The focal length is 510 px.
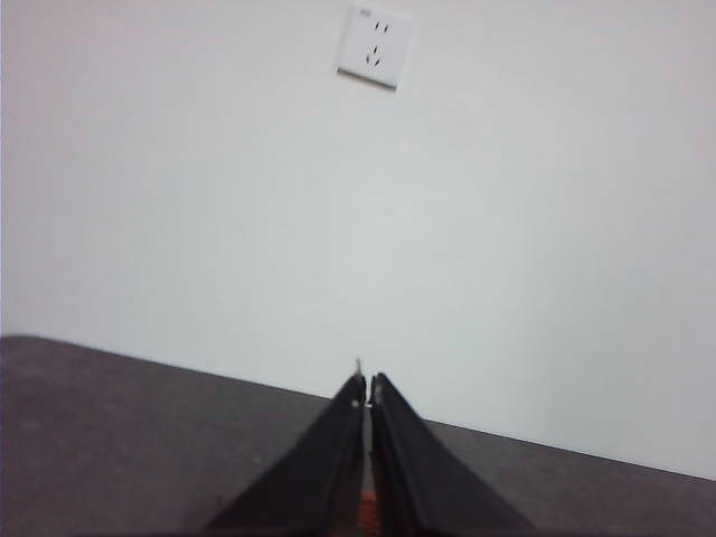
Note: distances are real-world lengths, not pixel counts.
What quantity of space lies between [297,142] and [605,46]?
49.3cm

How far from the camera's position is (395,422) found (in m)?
0.099

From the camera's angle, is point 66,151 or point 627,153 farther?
point 627,153

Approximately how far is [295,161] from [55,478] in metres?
0.480

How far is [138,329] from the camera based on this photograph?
75.1 centimetres

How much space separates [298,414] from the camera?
2.383 ft

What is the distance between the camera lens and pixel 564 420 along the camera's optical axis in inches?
34.04

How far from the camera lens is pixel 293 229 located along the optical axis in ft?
2.484

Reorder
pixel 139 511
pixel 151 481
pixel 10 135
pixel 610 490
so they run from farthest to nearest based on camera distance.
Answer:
pixel 610 490, pixel 10 135, pixel 151 481, pixel 139 511

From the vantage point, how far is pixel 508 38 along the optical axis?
760 millimetres

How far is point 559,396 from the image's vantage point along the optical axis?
0.856m

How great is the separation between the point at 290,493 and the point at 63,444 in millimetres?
552

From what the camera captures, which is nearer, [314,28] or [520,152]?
[314,28]

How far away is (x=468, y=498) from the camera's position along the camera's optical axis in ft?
0.245

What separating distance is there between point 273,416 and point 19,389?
0.299 metres

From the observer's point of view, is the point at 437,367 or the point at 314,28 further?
the point at 437,367

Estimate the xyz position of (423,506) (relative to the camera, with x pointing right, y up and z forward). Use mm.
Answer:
(7, -34, 73)

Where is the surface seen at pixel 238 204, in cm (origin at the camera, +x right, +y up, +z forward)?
(-19.5, 9.3, 74.1)

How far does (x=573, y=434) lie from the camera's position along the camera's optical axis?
871 mm

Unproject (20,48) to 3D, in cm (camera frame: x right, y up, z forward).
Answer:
(-47.0, 29.3, 67.7)

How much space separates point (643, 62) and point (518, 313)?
43.6 cm

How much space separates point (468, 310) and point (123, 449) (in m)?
0.512

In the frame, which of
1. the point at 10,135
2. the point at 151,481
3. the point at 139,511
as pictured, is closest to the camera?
the point at 139,511
